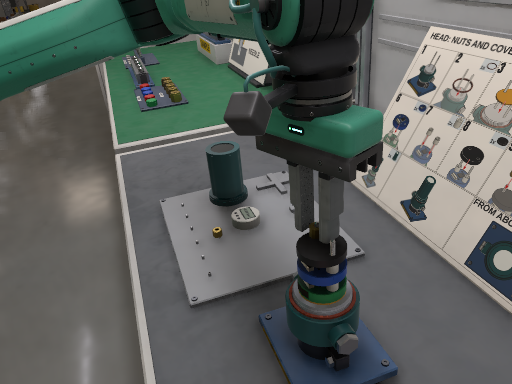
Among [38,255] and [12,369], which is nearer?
[12,369]

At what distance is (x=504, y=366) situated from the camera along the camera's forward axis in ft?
1.459

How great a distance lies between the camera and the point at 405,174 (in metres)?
0.692

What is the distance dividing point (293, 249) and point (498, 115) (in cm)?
33.7

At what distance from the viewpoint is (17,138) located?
378.0 centimetres

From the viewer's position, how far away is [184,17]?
1.628 ft

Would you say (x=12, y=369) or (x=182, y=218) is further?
(x=12, y=369)

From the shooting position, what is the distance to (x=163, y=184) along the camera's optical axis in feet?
2.865

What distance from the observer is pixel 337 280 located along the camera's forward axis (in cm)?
41.1

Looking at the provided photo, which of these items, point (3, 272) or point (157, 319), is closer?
point (157, 319)

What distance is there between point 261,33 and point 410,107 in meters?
0.484

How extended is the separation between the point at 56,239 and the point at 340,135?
7.553 feet

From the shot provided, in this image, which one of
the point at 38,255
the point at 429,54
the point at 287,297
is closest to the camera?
the point at 287,297

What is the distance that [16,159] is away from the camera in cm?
334.9

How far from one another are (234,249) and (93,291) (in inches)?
58.30

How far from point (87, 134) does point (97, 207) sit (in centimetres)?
139.5

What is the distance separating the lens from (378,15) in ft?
3.376

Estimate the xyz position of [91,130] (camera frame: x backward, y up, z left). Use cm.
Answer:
(-380.2, 55.1, 147.3)

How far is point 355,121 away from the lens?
325mm

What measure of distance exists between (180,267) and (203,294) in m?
0.072

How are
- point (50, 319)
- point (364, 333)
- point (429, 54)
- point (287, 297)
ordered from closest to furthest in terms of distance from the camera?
1. point (287, 297)
2. point (364, 333)
3. point (429, 54)
4. point (50, 319)

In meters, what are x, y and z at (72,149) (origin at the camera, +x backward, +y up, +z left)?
(-3.437, 0.344, 1.485)

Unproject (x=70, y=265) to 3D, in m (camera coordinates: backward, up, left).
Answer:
(-2.086, -0.361, 0.911)
